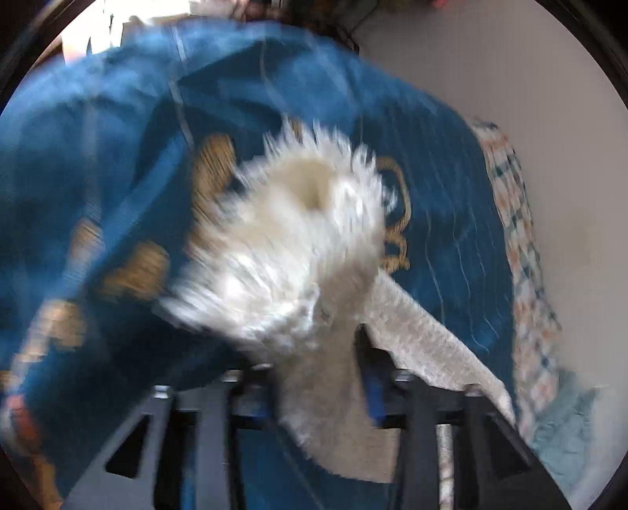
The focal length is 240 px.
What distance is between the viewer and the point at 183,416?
55 mm

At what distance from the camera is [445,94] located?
72.5 centimetres

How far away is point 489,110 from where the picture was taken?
2.038ft

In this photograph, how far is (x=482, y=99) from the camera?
616mm
